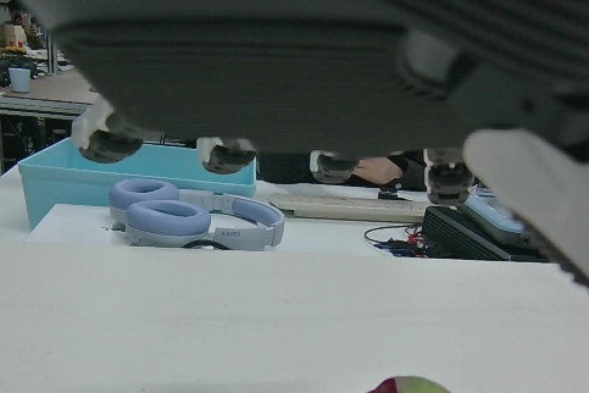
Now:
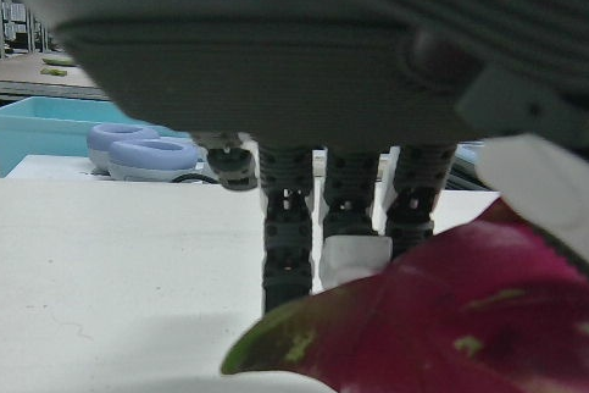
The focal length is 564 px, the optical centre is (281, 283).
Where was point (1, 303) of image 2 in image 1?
out of view
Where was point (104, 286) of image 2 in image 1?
[92, 385]
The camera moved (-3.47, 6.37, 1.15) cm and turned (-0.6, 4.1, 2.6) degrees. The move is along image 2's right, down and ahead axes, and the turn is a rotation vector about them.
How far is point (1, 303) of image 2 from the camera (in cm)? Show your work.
Same point in image 1: out of view, so can't triangulate
Depth ≈ 29.7 cm
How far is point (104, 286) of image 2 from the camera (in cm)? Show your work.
Same point in image 1: (92, 385)
Lens distortion: small
Without the rotation = (92, 385) rotated by (0.6, -4.1, -2.6) degrees = (51, 391)
Parallax in y = 391 - 286 = 105 px
Pixels from centre = 391 - 283 = 108 px
Depth = (focal length * move down - pixels from centre * move ahead) / parallax = (564 * 6.37 - 108 * 1.15) / 105 = (3592.68 - 124.2) / 105 = 3468.48 / 105 = 33.0 cm
